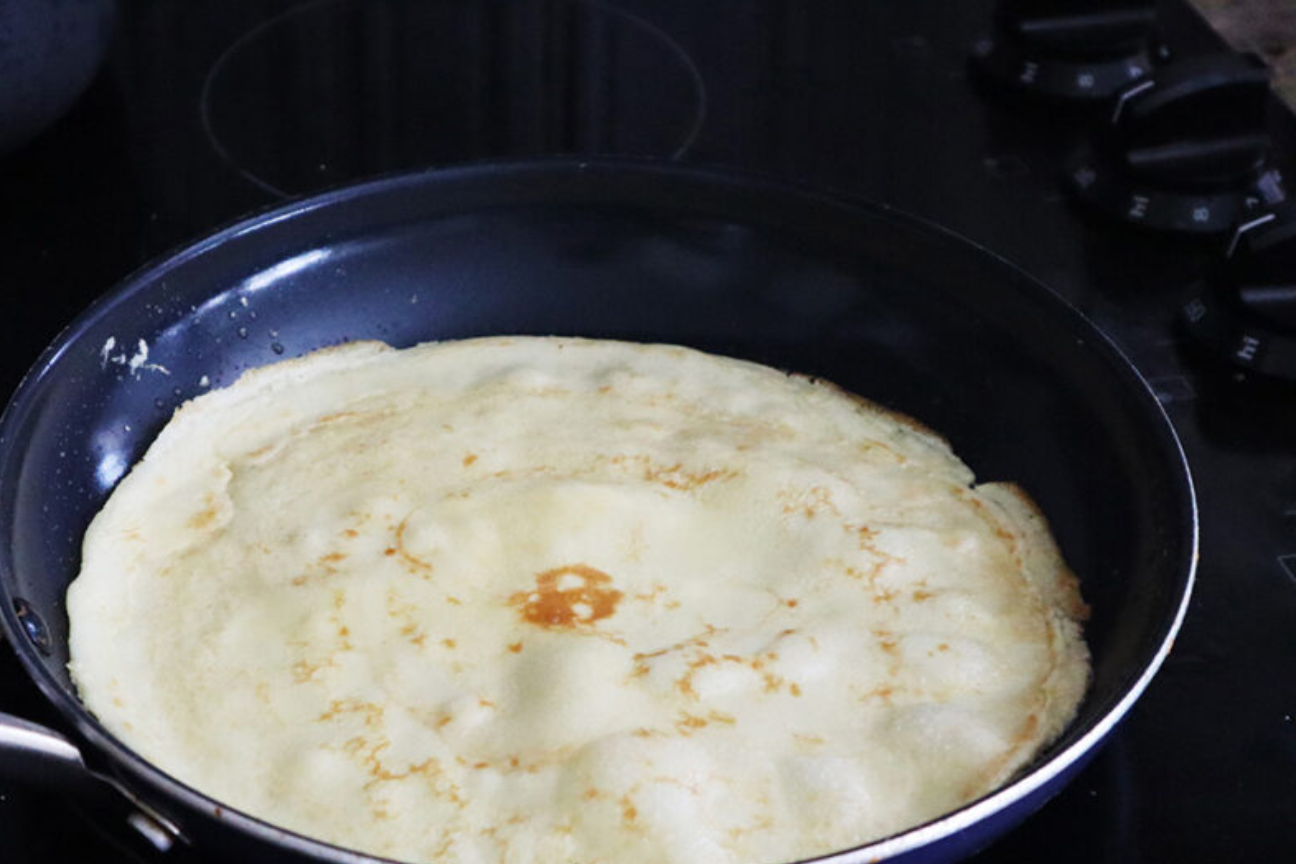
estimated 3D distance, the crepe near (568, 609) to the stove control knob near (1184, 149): 25.1 cm
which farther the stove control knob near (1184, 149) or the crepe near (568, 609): the stove control knob
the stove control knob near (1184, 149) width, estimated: 4.7 cm
